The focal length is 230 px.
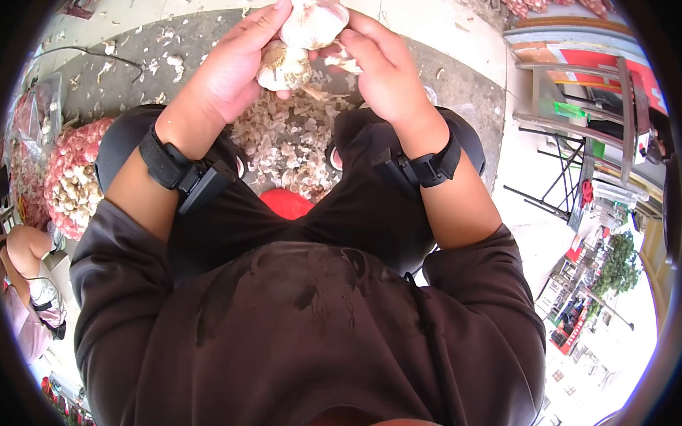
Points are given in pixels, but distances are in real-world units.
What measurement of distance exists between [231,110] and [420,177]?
0.204 m

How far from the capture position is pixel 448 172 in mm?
204

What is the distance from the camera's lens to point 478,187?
236mm

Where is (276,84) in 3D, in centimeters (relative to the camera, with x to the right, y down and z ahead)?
(-5.8, -11.6, 17.3)

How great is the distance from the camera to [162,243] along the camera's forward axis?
0.615 ft

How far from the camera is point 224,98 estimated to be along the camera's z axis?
155 millimetres

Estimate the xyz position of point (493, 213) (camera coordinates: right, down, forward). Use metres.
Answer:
(0.206, 0.001, 0.253)

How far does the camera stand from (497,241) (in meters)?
0.252

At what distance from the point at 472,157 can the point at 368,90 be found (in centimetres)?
20.7

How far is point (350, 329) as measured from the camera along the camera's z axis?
5.85 inches

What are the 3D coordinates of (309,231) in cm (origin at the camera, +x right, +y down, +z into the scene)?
(-5.5, 3.2, 39.2)

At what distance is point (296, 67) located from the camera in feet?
0.541

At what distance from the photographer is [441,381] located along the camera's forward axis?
118 millimetres

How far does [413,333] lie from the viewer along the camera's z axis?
160 millimetres

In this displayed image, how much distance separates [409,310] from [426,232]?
17.4 cm

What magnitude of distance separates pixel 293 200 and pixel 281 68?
0.543 meters
